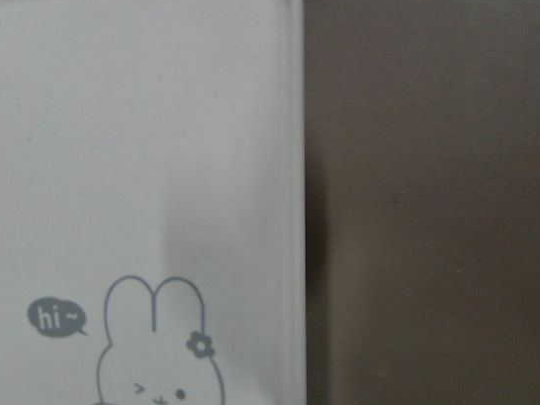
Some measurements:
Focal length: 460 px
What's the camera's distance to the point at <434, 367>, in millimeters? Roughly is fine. Depth: 239 millimeters.
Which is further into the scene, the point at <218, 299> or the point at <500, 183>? The point at <500, 183> is further.
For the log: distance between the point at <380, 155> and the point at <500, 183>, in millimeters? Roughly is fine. Roughly 60 millimeters in a straight line.
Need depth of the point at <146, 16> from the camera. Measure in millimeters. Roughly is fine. It's 178 millimeters away.
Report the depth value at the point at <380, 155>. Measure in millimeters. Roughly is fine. That's 246 millimeters.
